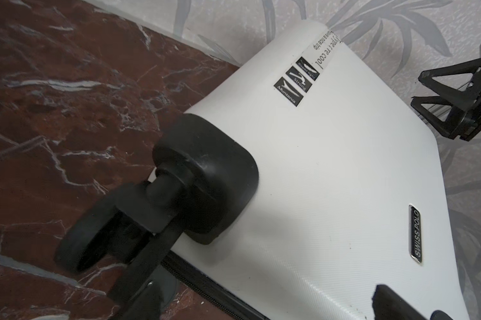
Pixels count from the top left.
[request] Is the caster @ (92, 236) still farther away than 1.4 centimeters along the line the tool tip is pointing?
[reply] Yes.
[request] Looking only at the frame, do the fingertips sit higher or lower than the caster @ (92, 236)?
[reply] Lower.
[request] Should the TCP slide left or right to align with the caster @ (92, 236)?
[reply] Left.
